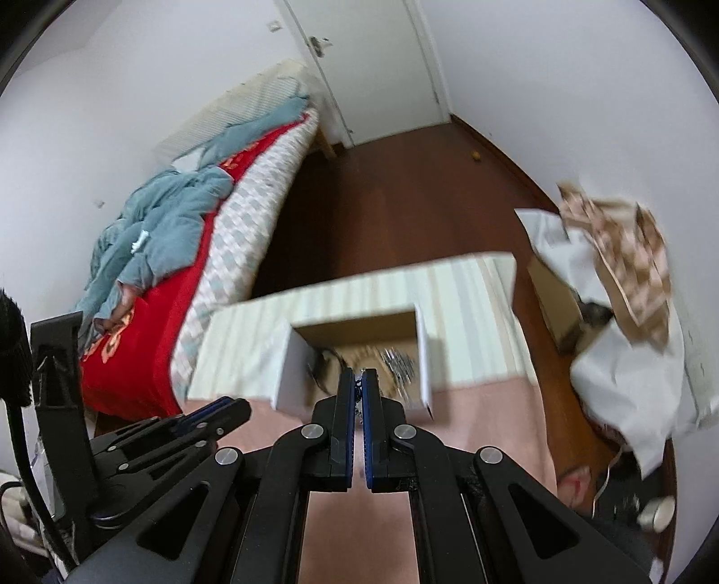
Check if point (510,466) is closer to camera than point (246,152).
=> yes
Could you estimate how far point (228,246) is from the camera? I need it in m.
=> 0.70
How much distance separates the camera from point (447,154)? I need it in m.
=> 1.51
Find the distance between point (309,228) and the camera. I need it in m.
=> 1.46
Can you tell how far point (293,205) is from the camera? I need it in m.
=> 1.71
the camera and point (372,441) more than 0.04 m apart?
=> yes
